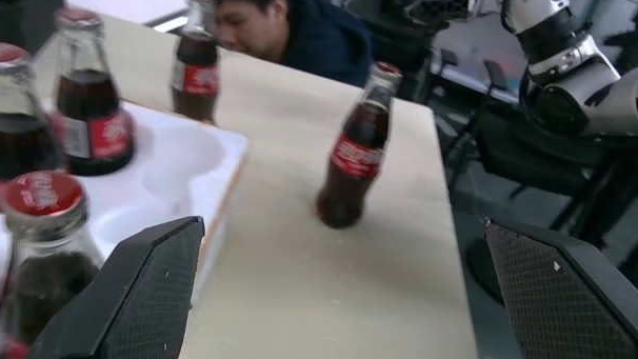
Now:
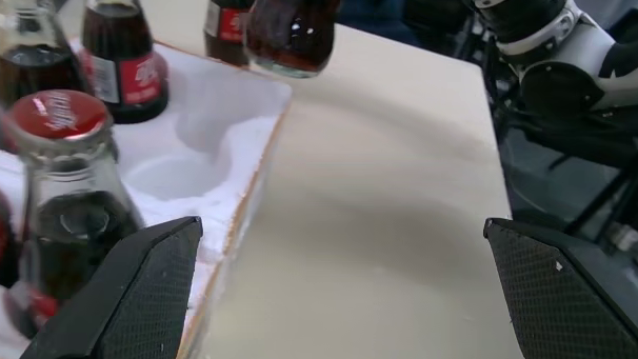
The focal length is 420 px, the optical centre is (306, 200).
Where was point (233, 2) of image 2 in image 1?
[197, 59]
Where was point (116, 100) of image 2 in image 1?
[86, 155]
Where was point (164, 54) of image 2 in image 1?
[131, 110]
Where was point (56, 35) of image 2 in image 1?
[31, 105]
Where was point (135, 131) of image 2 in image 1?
[103, 182]
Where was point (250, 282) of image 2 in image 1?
[212, 320]
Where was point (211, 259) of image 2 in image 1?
hidden
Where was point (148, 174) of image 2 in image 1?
[116, 224]
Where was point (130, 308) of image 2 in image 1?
on the gripper
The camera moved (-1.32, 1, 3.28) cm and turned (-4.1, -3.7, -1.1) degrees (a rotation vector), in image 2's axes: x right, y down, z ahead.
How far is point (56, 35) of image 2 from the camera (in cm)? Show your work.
In image 1: (31, 105)
Lens distortion: small
With the camera's turn undone = (31, 105) rotated by (4.1, 3.7, 1.1) degrees = (66, 72)
Disparity in y = 72 − 35 = 37 px
Pixels from centre = 72 − 200 = -128 px
Depth = (focal length × move down − pixels from centre × move ahead) ÷ disparity = (420 × 1 − (-128) × 3.28) ÷ 37 = (420 − (-419.84)) ÷ 37 = 839.84 ÷ 37 = 22.7 cm
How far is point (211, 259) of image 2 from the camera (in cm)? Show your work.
In image 1: hidden, so can't triangulate
Depth ≈ 19.9 cm
